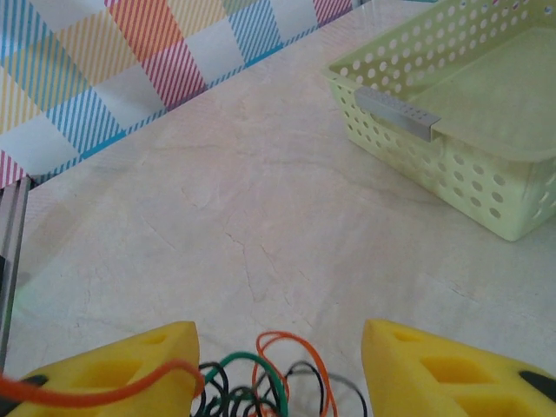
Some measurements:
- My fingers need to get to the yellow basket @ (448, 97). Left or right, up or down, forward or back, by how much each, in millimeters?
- right 181 mm / up 21 mm / forward 304 mm
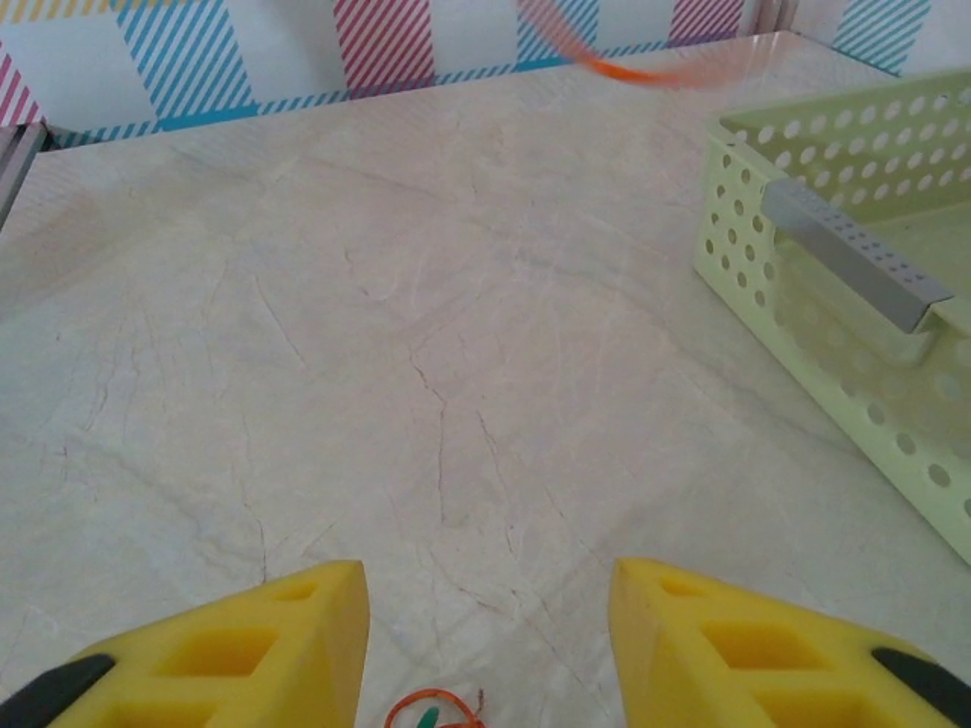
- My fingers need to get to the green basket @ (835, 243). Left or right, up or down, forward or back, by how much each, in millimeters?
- right 122 mm / up 20 mm / forward 136 mm
